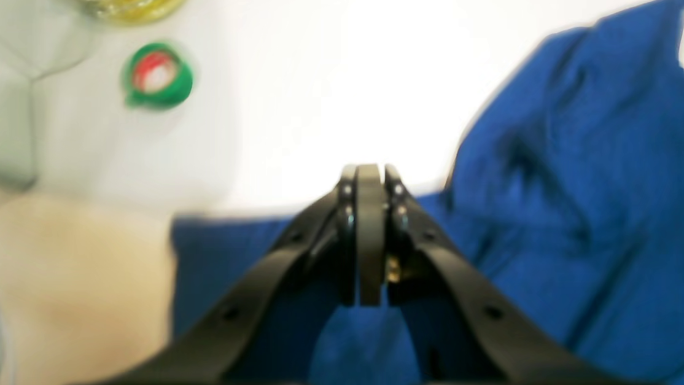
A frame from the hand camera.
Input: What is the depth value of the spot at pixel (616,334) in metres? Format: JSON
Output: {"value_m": 0.206}
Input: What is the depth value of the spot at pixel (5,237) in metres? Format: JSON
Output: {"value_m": 0.297}
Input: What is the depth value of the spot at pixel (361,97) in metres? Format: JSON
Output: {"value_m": 0.273}
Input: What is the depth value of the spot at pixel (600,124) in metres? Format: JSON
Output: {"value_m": 0.242}
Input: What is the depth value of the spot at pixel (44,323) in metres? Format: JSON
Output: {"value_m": 0.271}
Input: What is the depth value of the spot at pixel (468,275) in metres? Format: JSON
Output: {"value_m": 0.071}
